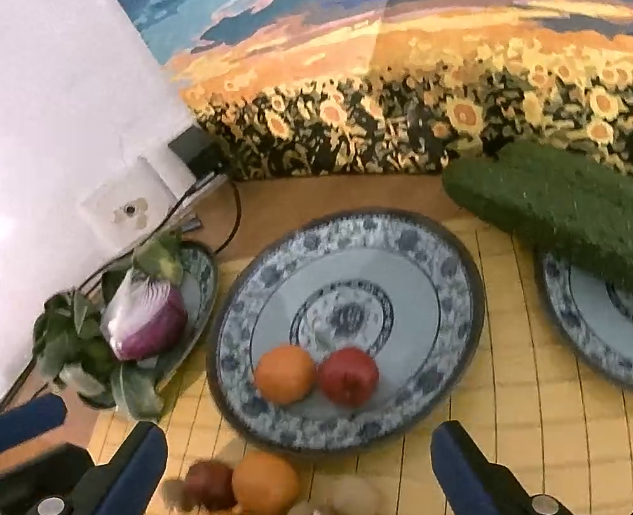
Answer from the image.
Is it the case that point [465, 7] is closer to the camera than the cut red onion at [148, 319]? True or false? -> true
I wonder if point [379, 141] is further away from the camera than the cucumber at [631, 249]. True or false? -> true
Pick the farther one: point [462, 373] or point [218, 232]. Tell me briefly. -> point [218, 232]
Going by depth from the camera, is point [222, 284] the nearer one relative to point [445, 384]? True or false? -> false
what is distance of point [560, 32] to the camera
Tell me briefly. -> The camera is 17.7 centimetres from point [560, 32].
